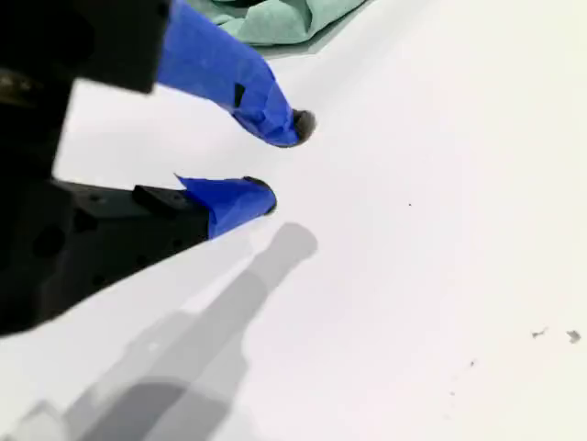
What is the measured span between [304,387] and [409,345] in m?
0.03

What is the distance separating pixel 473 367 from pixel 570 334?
21 millimetres

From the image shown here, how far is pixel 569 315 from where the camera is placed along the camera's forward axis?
0.08m

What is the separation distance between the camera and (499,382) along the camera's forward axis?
2.99 inches

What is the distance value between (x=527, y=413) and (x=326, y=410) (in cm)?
4.2

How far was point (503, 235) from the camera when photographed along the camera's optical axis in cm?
9.5

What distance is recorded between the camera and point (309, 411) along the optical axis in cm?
8.7

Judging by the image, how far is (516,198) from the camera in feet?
0.33

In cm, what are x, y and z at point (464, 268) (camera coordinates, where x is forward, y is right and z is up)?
(9.4, 4.4, -1.1)

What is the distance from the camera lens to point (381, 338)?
91 mm

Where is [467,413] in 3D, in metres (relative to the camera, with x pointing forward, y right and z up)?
(0.075, 0.036, -0.039)

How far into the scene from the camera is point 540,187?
0.10 m

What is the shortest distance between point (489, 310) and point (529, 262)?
0.02m

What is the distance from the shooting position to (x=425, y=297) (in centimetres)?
9.3

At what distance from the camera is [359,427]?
0.265 ft

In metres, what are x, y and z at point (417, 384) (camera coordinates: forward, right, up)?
(0.082, 0.028, -0.036)

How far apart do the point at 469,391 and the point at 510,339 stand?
15 millimetres
